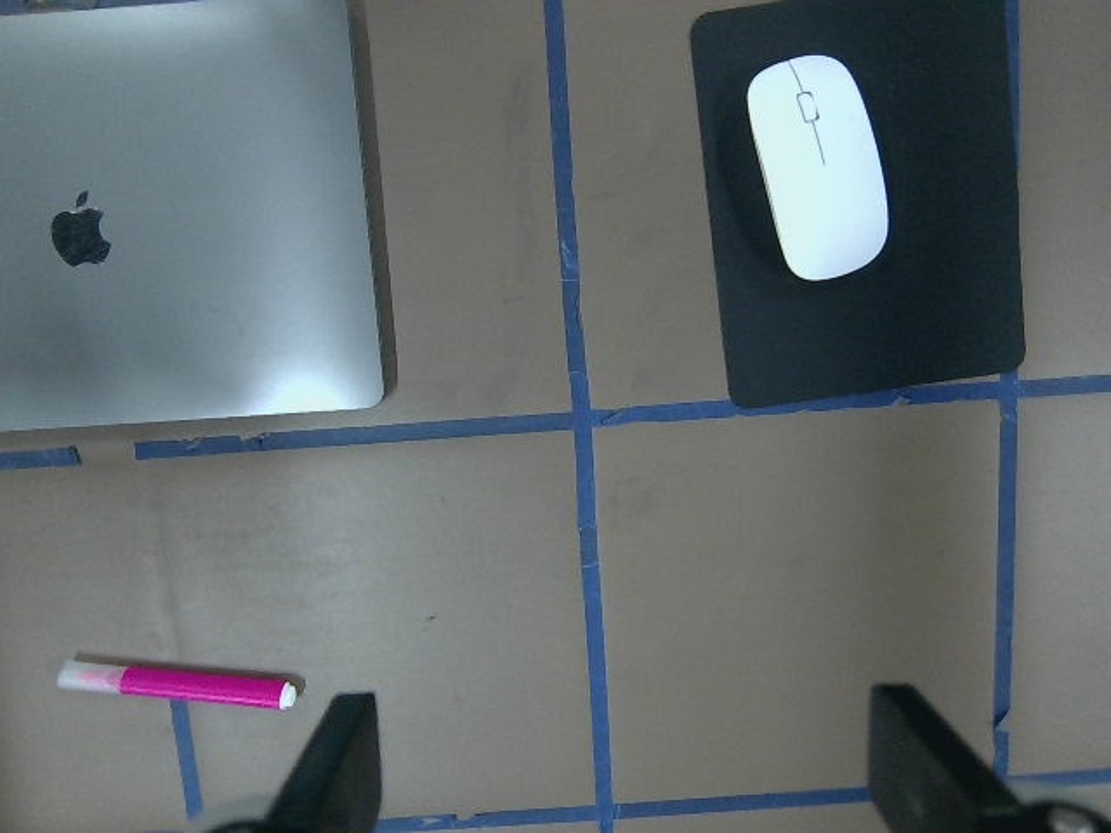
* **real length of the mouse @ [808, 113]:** 0.113 m
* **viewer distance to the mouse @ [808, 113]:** 0.401 m
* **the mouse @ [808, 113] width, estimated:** 0.058 m
